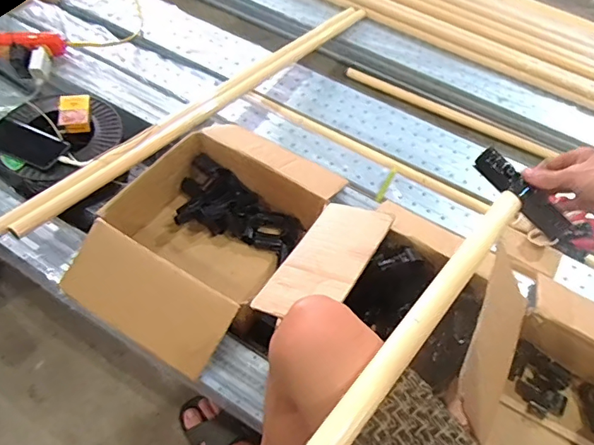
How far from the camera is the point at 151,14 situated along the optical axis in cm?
139.6

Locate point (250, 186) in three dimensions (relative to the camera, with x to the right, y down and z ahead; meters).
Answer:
(-0.096, -0.075, 0.998)

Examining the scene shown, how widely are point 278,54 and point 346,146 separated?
34.9 centimetres

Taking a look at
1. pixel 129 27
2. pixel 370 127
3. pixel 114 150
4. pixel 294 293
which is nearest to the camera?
pixel 294 293

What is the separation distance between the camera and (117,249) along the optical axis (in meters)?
0.81

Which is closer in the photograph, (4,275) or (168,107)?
(4,275)

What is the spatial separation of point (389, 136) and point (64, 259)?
788 millimetres

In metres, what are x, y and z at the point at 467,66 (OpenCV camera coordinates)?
(0.503, -0.460, 1.407)

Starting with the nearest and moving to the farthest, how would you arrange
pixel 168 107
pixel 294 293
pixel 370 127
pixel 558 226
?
1. pixel 558 226
2. pixel 294 293
3. pixel 168 107
4. pixel 370 127

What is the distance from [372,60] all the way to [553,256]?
2.459 ft

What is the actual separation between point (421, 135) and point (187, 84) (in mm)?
620

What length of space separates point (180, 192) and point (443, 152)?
63.9 centimetres

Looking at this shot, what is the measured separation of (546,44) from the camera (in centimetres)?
139.5

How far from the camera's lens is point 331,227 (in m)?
0.84

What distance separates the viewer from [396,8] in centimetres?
147.9

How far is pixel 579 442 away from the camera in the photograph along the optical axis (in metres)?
0.81

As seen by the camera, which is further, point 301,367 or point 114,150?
point 114,150

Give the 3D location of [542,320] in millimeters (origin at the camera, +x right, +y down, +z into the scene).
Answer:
(427, 171, 828)

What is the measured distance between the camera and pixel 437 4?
1.47 meters

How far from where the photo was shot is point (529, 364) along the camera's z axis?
89.3 cm

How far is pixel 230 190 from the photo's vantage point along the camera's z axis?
980 millimetres

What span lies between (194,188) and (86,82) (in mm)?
387

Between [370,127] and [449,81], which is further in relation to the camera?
[449,81]
